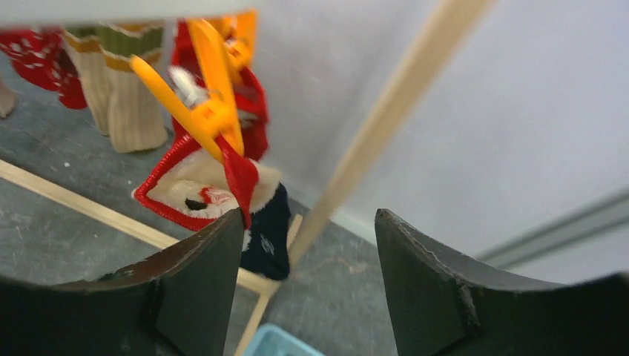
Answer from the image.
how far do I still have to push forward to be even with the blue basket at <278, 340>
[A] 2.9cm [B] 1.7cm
[B]

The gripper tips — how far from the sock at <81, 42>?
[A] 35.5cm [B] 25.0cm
[A]

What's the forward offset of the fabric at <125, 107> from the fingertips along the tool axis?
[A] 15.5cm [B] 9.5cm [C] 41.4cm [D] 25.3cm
[D]

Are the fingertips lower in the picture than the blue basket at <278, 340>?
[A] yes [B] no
[B]

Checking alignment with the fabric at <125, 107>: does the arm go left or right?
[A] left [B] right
[A]

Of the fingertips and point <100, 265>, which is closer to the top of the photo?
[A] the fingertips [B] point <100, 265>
[A]

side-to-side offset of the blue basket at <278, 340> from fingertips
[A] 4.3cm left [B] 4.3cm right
[A]

